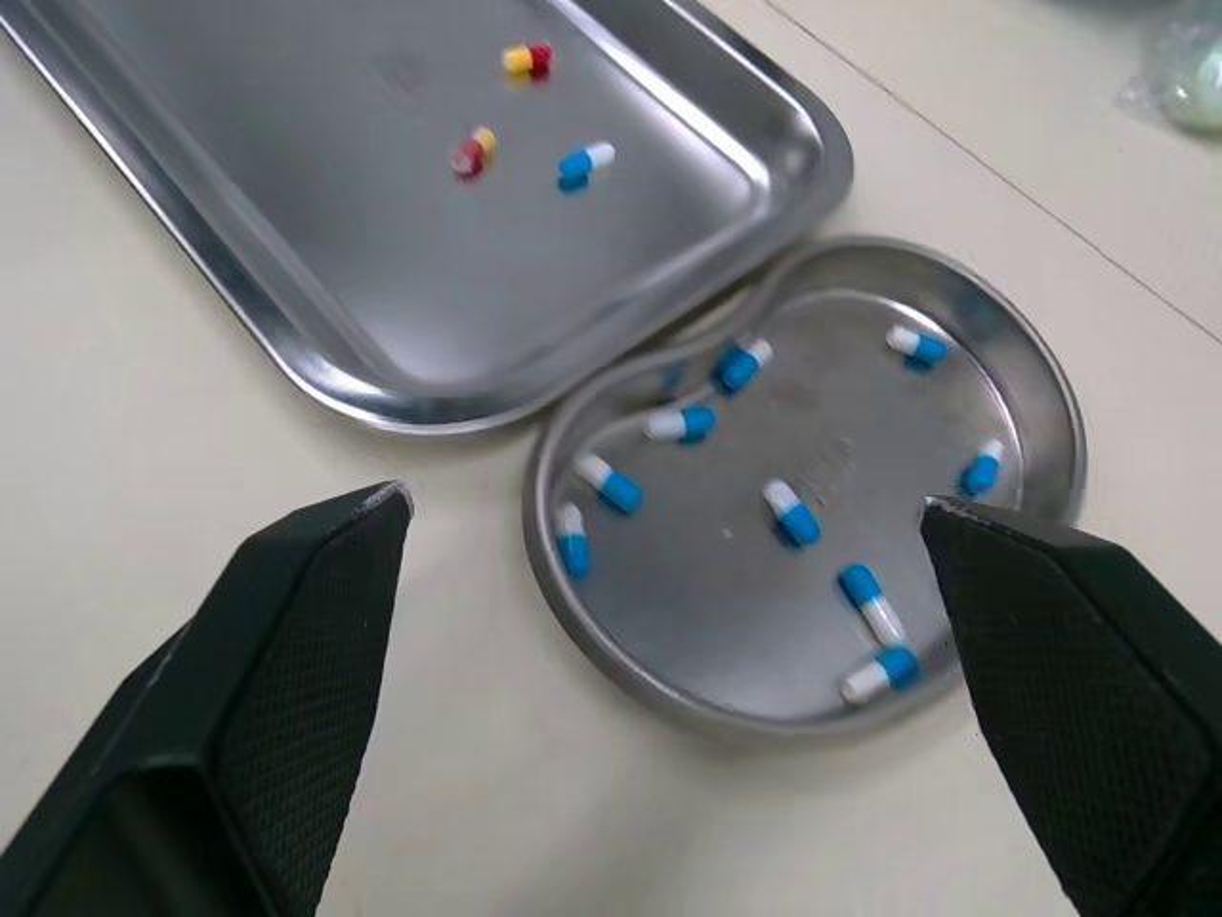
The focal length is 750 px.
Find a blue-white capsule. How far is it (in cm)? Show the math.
Position in the image: (617, 488)
Edge pixels: (584, 457), (635, 508)
Apparent size = √((635 - 584)² + (508 - 457)²) = 72 px
Actual size ≈ 2.0 cm
Depth = focal length × actual size / apparent size = 750 × 2.0 / 72 = 20.8 cm
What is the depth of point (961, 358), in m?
0.25
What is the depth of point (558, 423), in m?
0.19
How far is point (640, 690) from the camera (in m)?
0.17
